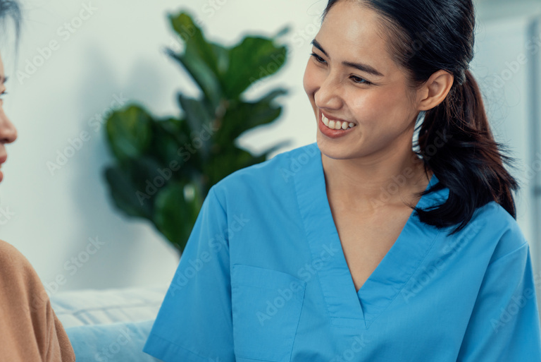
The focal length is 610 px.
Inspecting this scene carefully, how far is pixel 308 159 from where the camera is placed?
48.4 inches

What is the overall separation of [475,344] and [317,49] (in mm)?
572

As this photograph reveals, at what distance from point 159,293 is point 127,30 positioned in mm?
1399

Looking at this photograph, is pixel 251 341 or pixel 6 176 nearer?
pixel 251 341

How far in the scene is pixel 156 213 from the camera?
2317 mm

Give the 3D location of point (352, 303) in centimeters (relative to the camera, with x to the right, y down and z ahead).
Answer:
(14, 21, 105)

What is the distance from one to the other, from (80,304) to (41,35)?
4.18 feet

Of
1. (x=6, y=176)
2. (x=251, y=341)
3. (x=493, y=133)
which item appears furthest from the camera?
(x=6, y=176)

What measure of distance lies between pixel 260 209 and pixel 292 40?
81.9 inches

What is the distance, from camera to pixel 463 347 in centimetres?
108

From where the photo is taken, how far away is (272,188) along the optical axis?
3.91ft

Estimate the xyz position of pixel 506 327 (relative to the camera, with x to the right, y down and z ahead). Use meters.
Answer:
(0.40, 0.25, 1.07)

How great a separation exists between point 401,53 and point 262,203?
0.37 meters

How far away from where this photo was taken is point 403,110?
1.08 meters

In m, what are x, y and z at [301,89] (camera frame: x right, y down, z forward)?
(0.16, -0.48, 3.20)

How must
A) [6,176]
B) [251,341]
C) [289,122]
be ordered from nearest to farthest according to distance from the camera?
[251,341], [6,176], [289,122]

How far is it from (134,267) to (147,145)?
0.58 m

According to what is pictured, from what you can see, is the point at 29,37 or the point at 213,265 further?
the point at 29,37

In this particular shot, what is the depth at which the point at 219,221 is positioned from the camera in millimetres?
1124

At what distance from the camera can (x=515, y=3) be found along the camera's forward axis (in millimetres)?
3317

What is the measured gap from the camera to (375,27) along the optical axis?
3.36ft

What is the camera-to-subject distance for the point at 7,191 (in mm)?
2096

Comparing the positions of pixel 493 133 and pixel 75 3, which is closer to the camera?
pixel 493 133
